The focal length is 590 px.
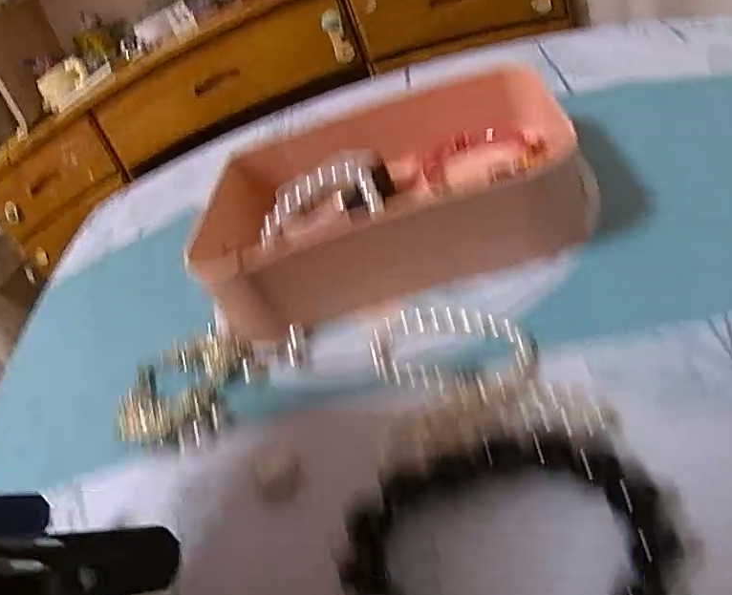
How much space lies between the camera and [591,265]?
0.227 m

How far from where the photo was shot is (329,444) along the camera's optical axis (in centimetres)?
21.1

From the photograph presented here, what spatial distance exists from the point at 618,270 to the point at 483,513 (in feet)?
0.380

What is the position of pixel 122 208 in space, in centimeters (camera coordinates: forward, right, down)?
(53.4, -23.8, -9.7)

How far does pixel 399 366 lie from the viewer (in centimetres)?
22.6

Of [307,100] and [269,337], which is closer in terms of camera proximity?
[269,337]

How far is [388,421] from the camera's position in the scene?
0.208 m

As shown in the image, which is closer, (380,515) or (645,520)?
(645,520)

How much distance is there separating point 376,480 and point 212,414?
3.64 inches

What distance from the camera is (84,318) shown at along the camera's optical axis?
0.395 meters

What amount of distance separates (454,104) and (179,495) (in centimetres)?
24.4

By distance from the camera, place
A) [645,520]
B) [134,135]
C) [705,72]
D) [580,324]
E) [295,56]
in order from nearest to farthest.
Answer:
1. [645,520]
2. [580,324]
3. [705,72]
4. [295,56]
5. [134,135]

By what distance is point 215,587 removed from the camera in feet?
0.611

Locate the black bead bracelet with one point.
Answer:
(514, 555)

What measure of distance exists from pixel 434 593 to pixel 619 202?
19.3 cm

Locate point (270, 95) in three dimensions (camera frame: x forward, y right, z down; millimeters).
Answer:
(996, -183, -364)

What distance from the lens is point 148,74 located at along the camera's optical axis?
96.2 cm

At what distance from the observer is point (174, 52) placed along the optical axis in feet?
3.080
